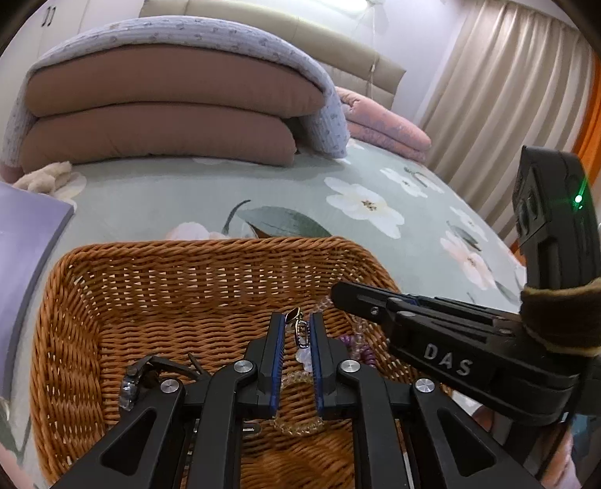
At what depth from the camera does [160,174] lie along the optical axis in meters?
0.34

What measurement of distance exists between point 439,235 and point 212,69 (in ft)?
1.98

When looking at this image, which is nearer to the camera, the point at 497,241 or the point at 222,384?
the point at 222,384

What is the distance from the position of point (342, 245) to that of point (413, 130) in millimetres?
1261

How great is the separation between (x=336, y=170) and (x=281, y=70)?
0.968 feet

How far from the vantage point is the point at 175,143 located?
1.185ft

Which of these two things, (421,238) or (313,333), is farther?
(421,238)

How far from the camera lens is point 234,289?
194 mm

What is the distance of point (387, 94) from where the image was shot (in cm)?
151.5

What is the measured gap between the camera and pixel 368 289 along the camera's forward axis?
0.461 feet

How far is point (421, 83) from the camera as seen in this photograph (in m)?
1.63

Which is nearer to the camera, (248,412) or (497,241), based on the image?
(248,412)

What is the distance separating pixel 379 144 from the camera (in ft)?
3.72

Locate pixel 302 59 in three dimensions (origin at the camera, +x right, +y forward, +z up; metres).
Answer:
(0.004, 0.370, 0.362)

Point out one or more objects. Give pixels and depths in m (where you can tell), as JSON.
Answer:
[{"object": "yellowish bead bracelet", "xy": [299, 423]}, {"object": "wicker basket", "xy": [179, 298], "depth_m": 0.172}, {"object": "small metal clasp", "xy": [299, 328]}, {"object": "purple coil hair tie", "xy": [368, 357]}, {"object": "watch", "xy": [138, 380], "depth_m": 0.089}]

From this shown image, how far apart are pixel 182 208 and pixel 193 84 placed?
229mm

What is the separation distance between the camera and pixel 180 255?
0.16 metres

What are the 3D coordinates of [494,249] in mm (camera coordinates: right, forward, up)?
(726, 687, -7)
